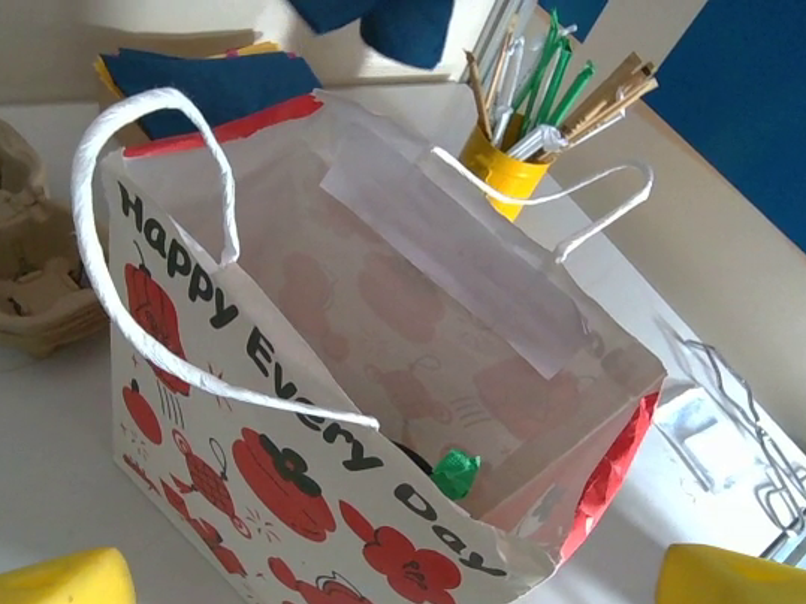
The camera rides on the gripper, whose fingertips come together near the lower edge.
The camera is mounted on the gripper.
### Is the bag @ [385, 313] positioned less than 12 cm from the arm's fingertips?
no

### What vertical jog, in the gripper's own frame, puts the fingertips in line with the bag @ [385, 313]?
down 4.9 cm

